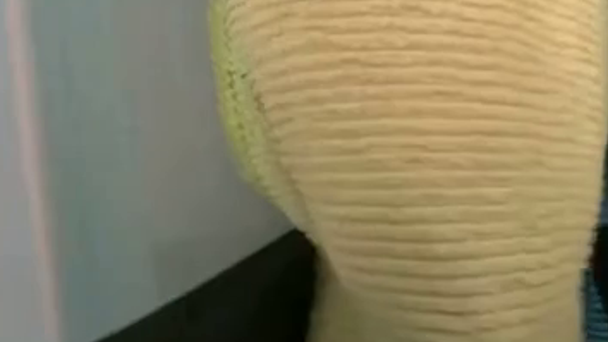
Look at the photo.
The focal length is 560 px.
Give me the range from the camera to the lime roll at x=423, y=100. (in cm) 6.9 centimeters.
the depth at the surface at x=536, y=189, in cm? It's 7.1 centimeters away.
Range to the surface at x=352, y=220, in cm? Depth: 7.5 centimeters.
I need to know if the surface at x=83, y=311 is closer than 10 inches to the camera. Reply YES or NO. YES.
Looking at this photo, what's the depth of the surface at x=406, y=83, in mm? 69 millimeters or so.
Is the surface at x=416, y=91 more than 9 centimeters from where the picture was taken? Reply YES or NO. NO.
